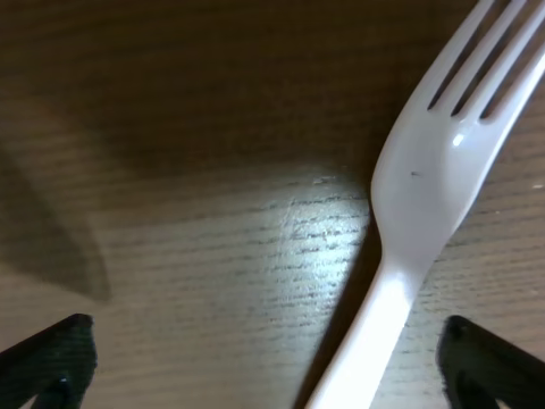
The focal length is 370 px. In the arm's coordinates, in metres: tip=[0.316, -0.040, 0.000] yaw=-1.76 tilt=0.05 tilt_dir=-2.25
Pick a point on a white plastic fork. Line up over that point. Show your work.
White plastic fork: at (442, 148)
Where the gripper would land: (256, 302)
Gap right in the picture ≈ 0.042 m
Gap up in the picture ≈ 0.048 m
Picture right, in the arm's axes = (cos(yaw), sin(yaw)) = (cos(-1.76), sin(-1.76)) = (-0.188, -0.982)
Picture up, in the arm's axes = (-sin(yaw), cos(yaw)) = (0.982, -0.188)
Move = gap right · picture right + gap up · picture up = 0.042 · (-0.188, -0.982) + 0.048 · (0.982, -0.188) = (0.039, -0.050) m
New position = tip + move = (0.316, -0.040) + (0.039, -0.050) = (0.355, -0.090) m
Length of the move = √(0.039² + (-0.050)²) = 0.063 m
Lined up before the move (within 0.02 m)? 0.063 ≥ 0.02, so no
